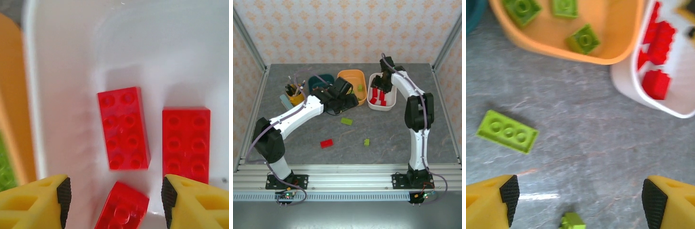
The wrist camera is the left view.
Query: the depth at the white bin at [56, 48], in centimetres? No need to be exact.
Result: 12 cm
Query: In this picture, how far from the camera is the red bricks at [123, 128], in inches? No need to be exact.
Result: 6 in
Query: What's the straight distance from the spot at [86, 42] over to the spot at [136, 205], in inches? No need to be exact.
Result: 5 in
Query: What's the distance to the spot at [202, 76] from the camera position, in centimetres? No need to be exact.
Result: 14 cm
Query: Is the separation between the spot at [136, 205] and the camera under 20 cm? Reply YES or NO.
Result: YES
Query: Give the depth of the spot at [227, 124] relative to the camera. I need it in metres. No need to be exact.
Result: 0.14 m
